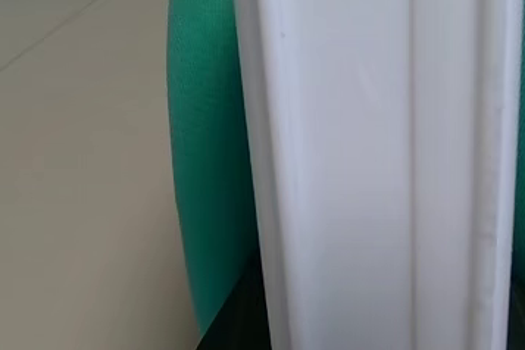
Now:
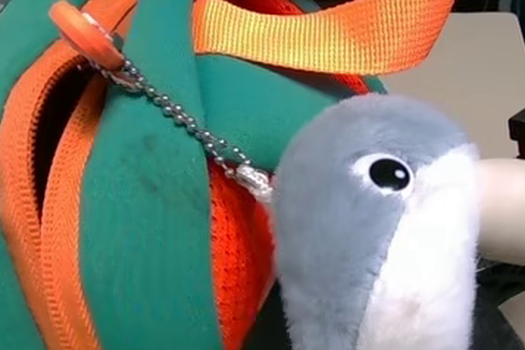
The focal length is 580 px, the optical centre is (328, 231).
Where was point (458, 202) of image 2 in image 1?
out of view
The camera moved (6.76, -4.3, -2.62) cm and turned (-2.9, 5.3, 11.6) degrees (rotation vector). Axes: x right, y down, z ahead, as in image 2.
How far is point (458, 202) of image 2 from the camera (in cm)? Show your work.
Same point in image 1: out of view, so can't triangulate
Depth by eye ≈ 8.5 cm
